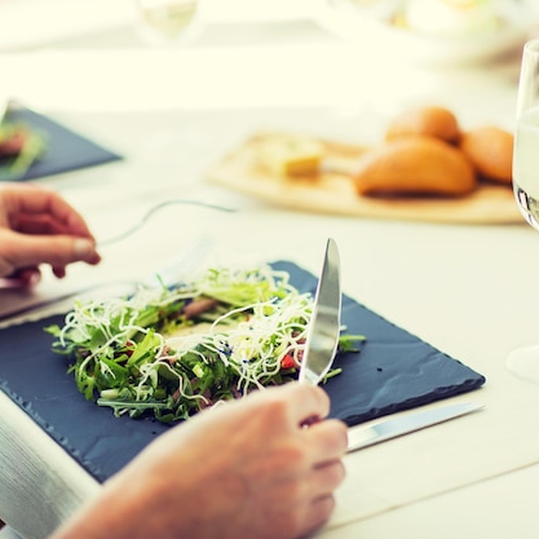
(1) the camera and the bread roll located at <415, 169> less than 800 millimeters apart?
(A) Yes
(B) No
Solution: (B) No
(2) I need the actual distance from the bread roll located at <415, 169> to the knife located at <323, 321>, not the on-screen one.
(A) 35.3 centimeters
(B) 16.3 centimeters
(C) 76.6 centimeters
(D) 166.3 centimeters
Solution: (A) 35.3 centimeters
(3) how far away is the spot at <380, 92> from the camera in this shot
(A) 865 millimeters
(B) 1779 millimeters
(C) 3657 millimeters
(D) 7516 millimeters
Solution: (B) 1779 millimeters
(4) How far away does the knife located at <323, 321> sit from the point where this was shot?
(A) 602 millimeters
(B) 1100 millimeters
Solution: (B) 1100 millimeters
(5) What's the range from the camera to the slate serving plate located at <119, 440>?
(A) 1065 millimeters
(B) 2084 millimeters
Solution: (A) 1065 millimeters
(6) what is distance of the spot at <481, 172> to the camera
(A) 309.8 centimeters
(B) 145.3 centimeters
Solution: (B) 145.3 centimeters
